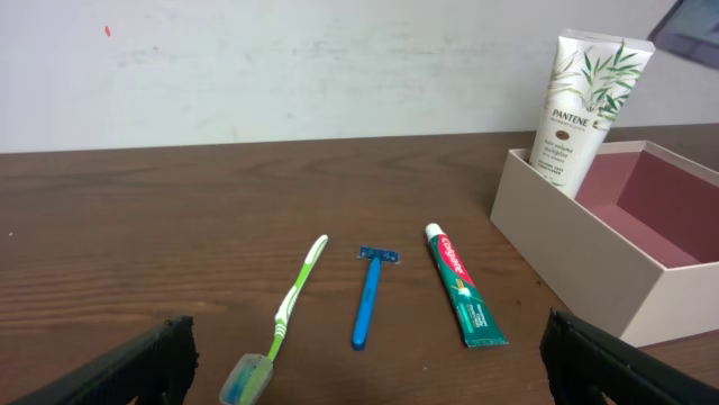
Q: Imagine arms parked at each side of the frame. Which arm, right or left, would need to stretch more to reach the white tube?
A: Left.
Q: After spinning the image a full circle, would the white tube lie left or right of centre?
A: Right.
